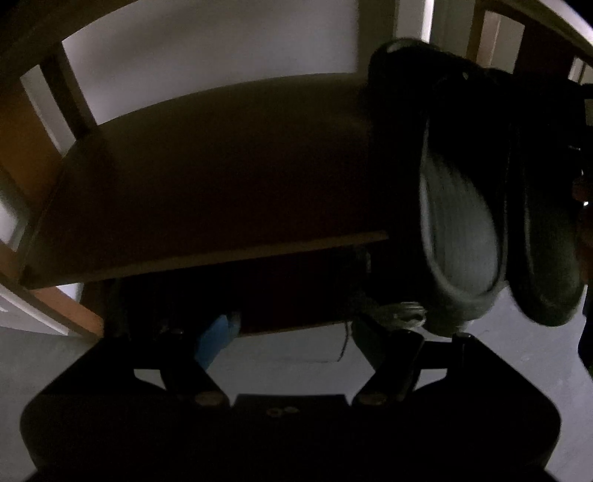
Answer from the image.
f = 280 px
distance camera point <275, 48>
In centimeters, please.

39.4

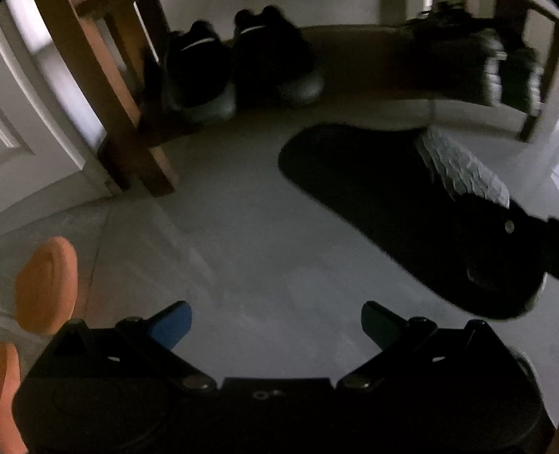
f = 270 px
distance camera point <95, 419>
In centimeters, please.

3.6

